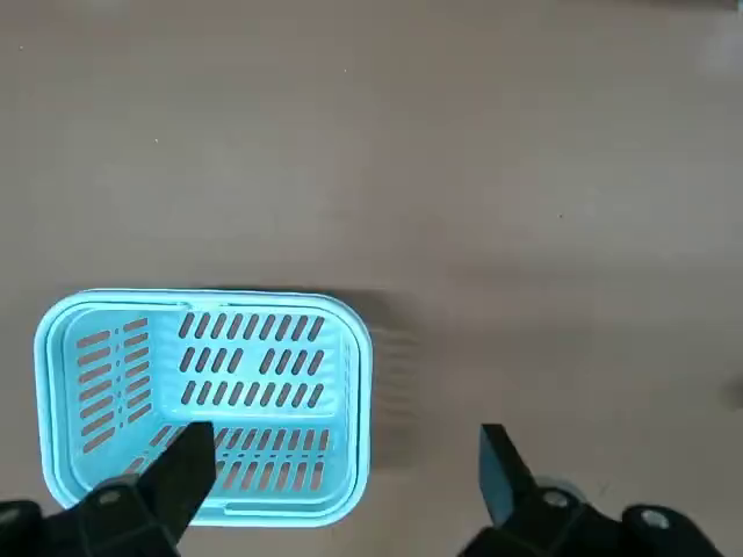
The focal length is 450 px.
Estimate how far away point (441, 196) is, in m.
0.585
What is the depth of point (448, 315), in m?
0.604
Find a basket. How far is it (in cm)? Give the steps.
Position in the image: (362, 405)
Endpoints: (37, 405), (370, 411)
Size in the image = √((370 − 37)² + (411 − 405)²) = 333 px
Real size ≈ 32.3 cm
Distance from the camera = focal length × real size ÷ size in the image = 450 × 32.3 ÷ 333 = 43.6 cm
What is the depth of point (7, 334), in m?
0.604
